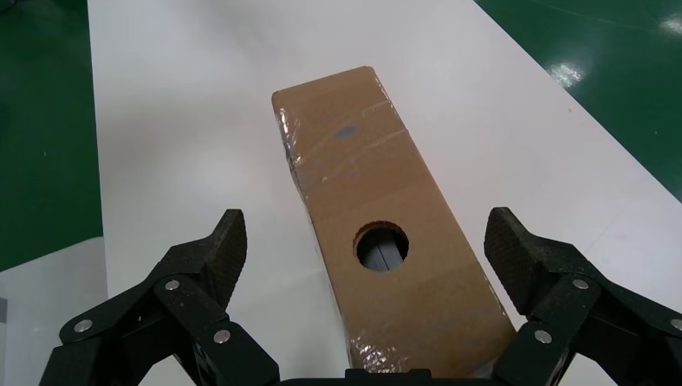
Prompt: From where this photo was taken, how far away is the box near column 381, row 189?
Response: Roughly 0.147 metres.

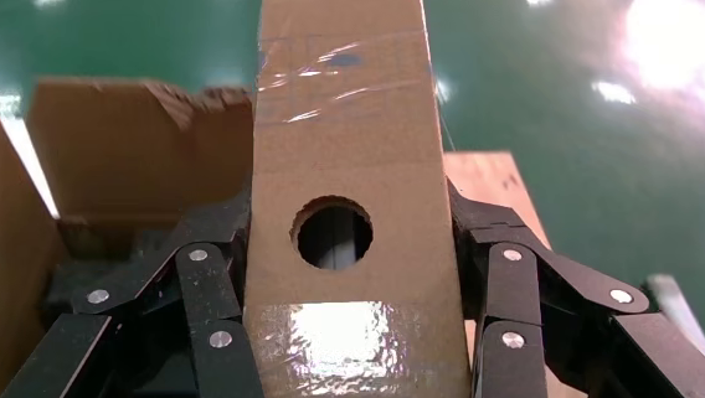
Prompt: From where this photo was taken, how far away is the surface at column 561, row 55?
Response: Roughly 1.992 metres.

